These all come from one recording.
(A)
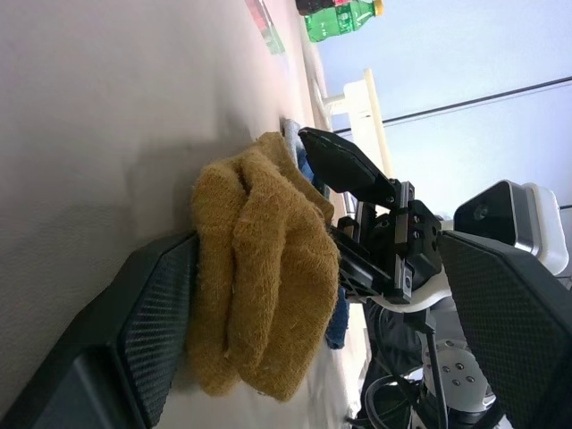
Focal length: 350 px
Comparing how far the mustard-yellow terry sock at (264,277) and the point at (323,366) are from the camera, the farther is the point at (323,366).
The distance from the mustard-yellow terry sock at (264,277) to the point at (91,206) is 46 mm.
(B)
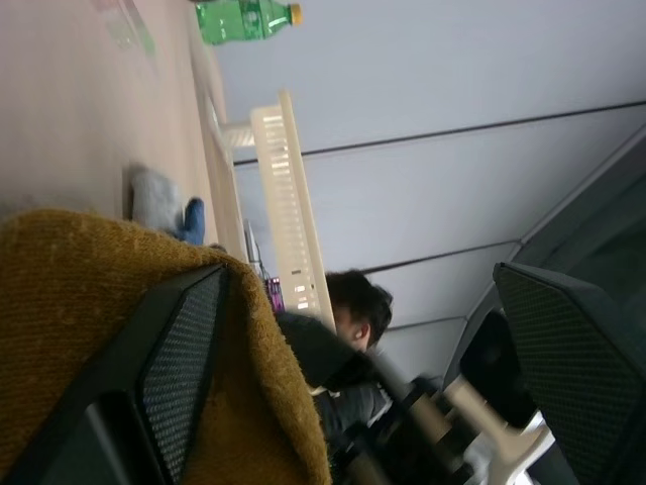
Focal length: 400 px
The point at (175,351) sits 68 mm from the camera.
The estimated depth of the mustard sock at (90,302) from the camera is 74 mm.
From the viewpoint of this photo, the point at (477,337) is 179 mm away.
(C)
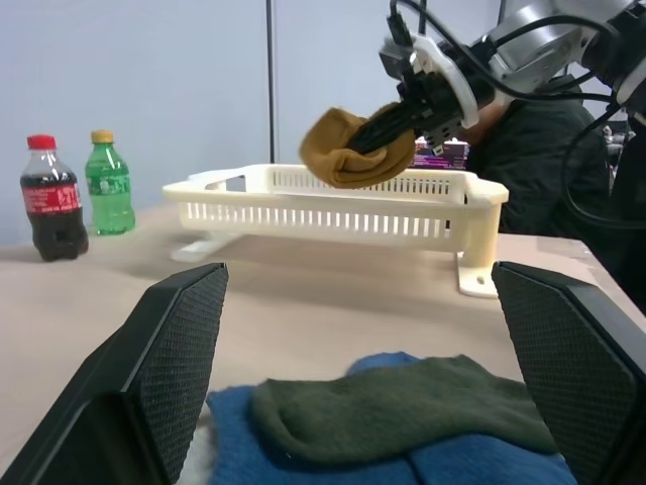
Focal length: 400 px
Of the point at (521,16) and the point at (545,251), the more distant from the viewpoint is the point at (545,251).
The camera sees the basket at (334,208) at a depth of 377 mm.
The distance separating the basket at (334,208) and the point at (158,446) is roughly 323 mm.
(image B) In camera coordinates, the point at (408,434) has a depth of 161 mm.
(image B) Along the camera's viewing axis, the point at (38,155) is 117 mm out.
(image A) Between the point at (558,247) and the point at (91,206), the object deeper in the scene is the point at (558,247).
